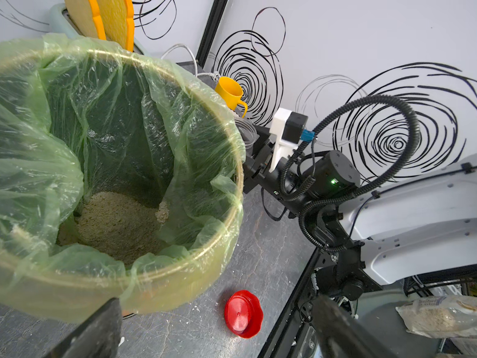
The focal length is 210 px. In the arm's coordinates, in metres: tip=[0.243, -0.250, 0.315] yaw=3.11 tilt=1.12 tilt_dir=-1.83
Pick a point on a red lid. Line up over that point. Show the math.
Red lid: pixel (243, 312)
Where the gripper would land: (135, 328)
Offset right in the picture ≈ 0.194 m
Offset up in the picture ≈ 0.026 m
Picture right, in the arm's axes = (cos(yaw), sin(yaw)) = (cos(3.11), sin(3.11)) = (-1.000, 0.032)
Picture up, in the arm's axes = (-sin(yaw), cos(yaw)) = (-0.032, -1.000)
Move = offset right × picture right + offset up × picture up = 0.194 × (-1.000, 0.032) + 0.026 × (-0.032, -1.000) = (-0.195, -0.020) m
New position = tip + move = (0.243, -0.250) + (-0.195, -0.020) = (0.048, -0.270) m
Length of the move = √((-0.195)² + (-0.020)²) = 0.196 m
Lined up before moving (within 0.02 m)? 0.196 ≥ 0.02, so no
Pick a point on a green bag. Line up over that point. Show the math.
Green bag: pixel (64, 120)
Where the gripper would land: (135, 328)
Offset right in the picture ≈ -0.137 m
Offset up in the picture ≈ 0.177 m
Picture right, in the arm's axes = (cos(yaw), sin(yaw)) = (cos(3.11), sin(3.11)) = (-1.000, 0.032)
Picture up, in the arm's axes = (-sin(yaw), cos(yaw)) = (-0.032, -1.000)
Move = offset right × picture right + offset up × picture up = -0.137 × (-1.000, 0.032) + 0.177 × (-0.032, -1.000) = (0.131, -0.181) m
New position = tip + move = (0.243, -0.250) + (0.131, -0.181) = (0.374, -0.431) m
Length of the move = √(0.131² + (-0.181)²) = 0.223 m
Lined up before moving (within 0.02 m)? 0.223 ≥ 0.02, so no
